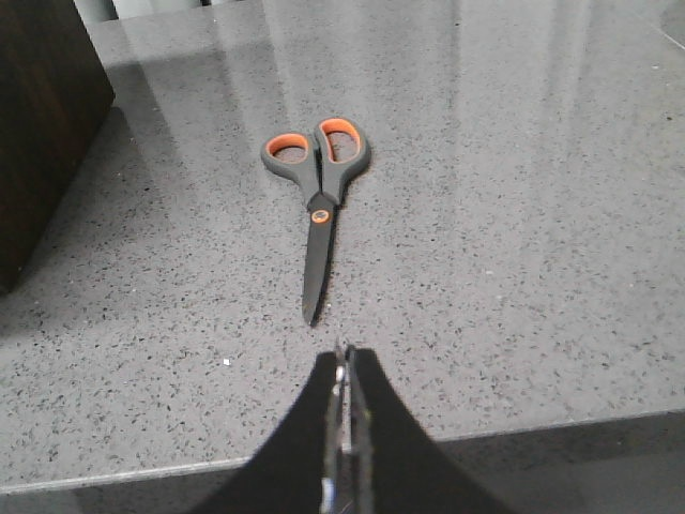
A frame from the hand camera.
Input: how far the scissors near (322, 176) from gripper fingers
No need to be exact.
Output: ~10 inches
